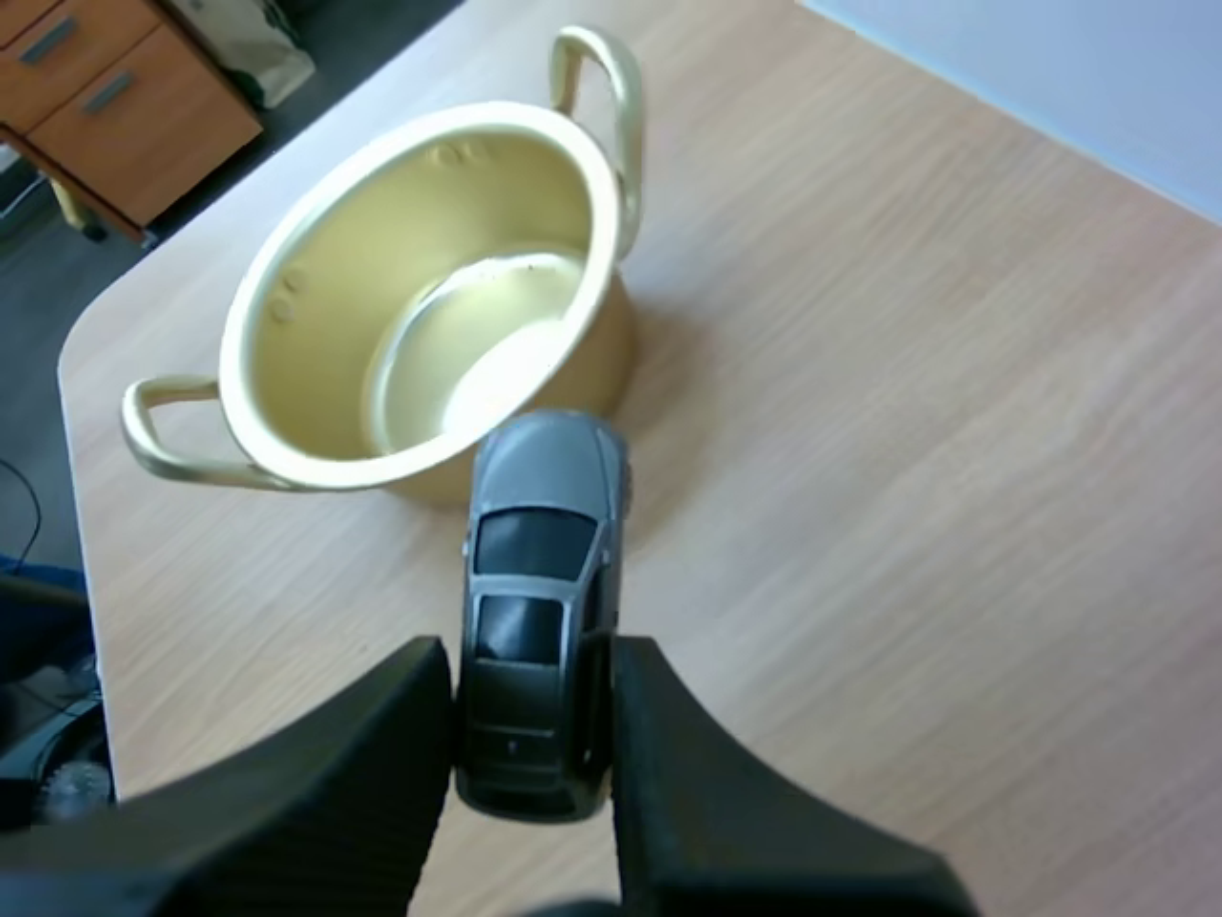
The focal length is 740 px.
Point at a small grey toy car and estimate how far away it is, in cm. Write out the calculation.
Pixel: (554, 478)
Endpoints: (525, 817), (555, 411)
Apparent size = √((555 - 525)² + (817 - 411)²) = 407 px
True size ≈ 6.3 cm
Distance from the camera = focal length × true size / apparent size = 740 × 6.3 / 407 = 11.5 cm
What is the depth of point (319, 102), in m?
1.912
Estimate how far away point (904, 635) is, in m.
0.219
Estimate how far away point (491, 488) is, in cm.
11.6
